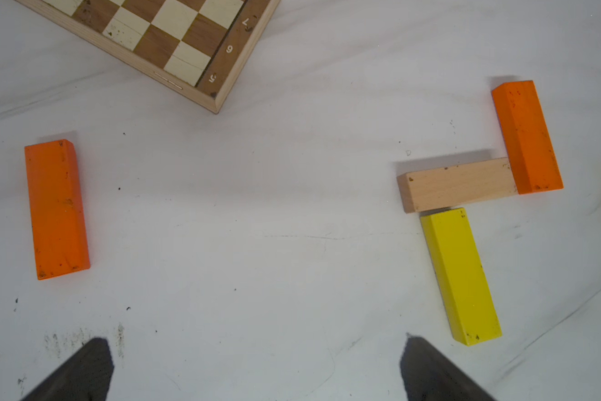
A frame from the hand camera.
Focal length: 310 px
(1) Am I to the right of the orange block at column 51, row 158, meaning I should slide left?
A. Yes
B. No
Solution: A
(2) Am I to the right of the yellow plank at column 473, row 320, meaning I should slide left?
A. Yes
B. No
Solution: B
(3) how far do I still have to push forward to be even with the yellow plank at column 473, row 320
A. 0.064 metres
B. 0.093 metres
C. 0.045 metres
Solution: B
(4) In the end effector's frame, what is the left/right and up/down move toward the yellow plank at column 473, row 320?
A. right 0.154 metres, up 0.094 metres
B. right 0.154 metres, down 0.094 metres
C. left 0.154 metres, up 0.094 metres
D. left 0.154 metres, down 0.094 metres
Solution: B
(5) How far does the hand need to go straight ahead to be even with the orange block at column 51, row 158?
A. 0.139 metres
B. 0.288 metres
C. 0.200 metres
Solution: A
